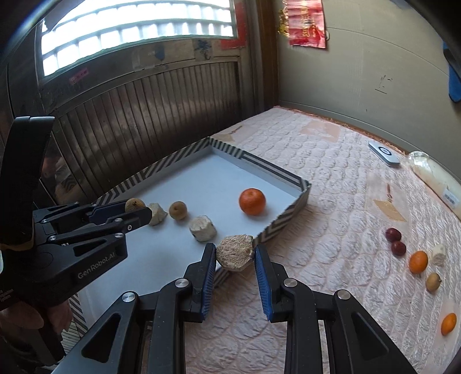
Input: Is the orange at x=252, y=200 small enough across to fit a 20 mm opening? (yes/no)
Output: No.
